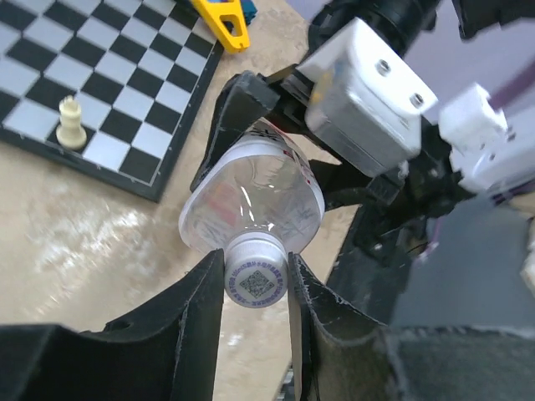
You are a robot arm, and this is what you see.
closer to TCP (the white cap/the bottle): the white cap
